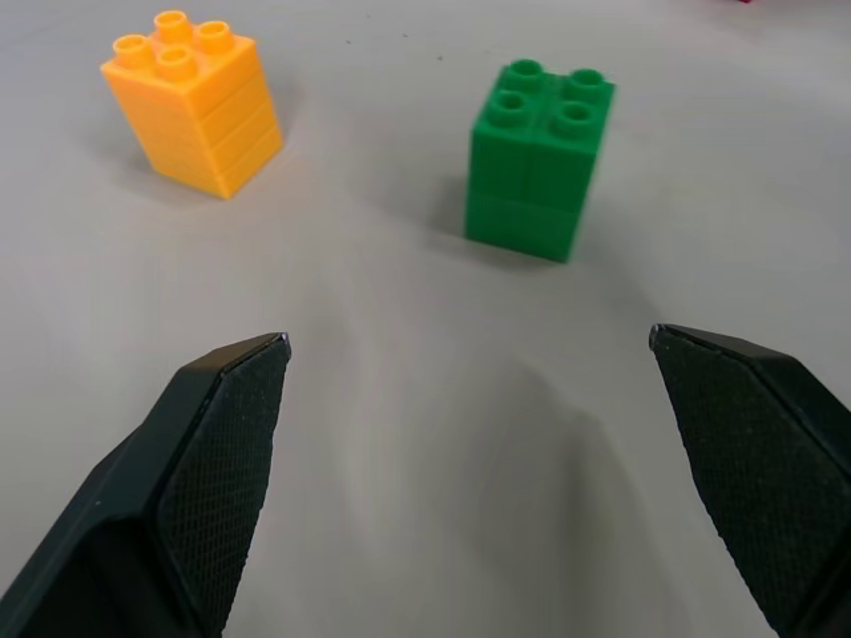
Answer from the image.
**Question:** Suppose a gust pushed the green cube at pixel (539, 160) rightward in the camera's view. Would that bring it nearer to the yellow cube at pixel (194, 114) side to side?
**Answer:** no

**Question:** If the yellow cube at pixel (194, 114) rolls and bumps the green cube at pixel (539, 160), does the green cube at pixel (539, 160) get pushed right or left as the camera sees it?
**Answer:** right

